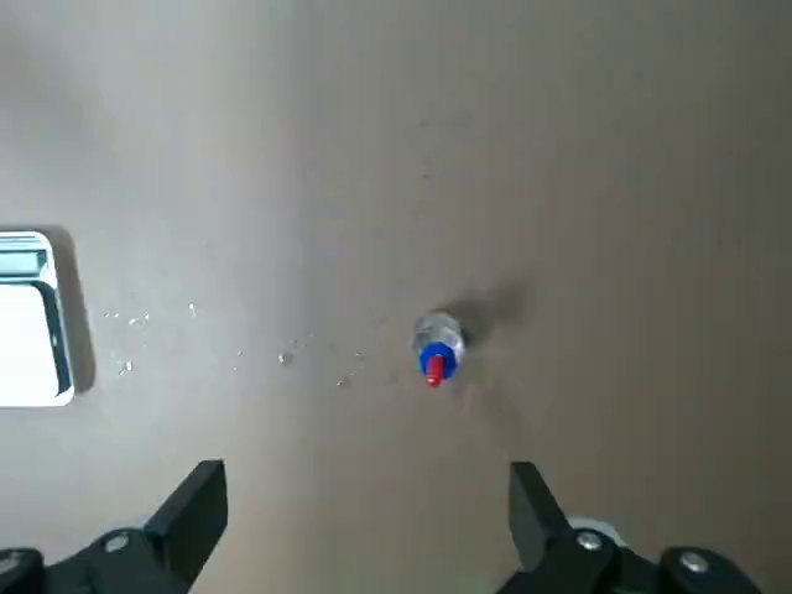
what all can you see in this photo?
there's a small clear bottle with a blue and red top, part of a shiny silver-edged object on the left, some clear droplets and two black gripper fingers on a greyish-brown surface.

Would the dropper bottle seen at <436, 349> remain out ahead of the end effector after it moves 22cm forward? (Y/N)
Y

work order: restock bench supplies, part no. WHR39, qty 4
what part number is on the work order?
the part number is WHR39.

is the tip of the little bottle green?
no, it's red

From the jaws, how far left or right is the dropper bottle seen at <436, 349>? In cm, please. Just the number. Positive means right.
+4.3

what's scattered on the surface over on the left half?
small clear droplets

